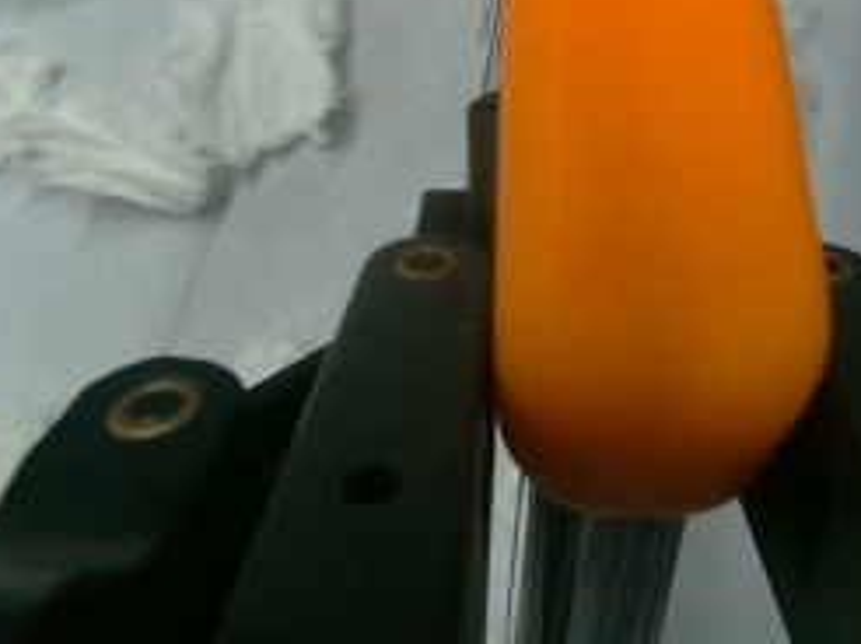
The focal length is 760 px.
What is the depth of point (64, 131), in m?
0.171
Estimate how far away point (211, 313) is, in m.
0.169
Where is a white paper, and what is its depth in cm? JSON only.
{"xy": [257, 26], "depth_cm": 18.2}
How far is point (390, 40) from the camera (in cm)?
18.7
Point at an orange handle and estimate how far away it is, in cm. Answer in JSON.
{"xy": [659, 330], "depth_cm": 5.9}
